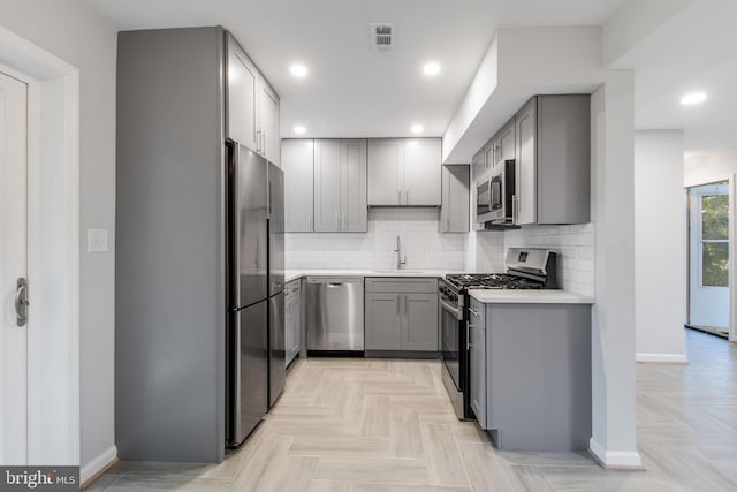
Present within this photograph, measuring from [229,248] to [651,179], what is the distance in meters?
4.20

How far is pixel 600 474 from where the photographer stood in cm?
214

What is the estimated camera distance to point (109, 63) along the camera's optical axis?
87.5 inches

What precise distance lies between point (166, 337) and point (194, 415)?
0.47 m

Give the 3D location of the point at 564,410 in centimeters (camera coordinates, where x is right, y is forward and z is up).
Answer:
(119, 238, -100)

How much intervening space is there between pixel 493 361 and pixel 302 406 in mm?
1522

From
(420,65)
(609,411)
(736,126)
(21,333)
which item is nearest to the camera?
(21,333)

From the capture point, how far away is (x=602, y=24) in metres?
2.22

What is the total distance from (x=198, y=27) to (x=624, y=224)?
268 centimetres

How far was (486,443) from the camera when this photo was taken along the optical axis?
248cm

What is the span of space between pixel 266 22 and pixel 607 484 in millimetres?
3097

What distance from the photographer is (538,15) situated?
2.13 meters

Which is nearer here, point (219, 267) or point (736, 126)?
point (219, 267)

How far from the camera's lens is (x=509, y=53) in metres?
2.28

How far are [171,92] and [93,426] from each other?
6.14 ft

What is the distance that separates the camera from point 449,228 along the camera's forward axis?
4641mm

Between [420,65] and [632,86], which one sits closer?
[632,86]

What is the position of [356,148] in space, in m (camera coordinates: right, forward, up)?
(-0.14, 4.62, 1.15)

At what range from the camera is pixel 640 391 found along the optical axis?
10.9ft

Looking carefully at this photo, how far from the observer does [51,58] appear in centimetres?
181

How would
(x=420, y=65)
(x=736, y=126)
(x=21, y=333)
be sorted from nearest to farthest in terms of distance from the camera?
(x=21, y=333) → (x=420, y=65) → (x=736, y=126)

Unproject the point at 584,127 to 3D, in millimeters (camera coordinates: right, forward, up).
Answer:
(1332, 2424, 732)

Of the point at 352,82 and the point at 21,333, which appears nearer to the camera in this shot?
the point at 21,333
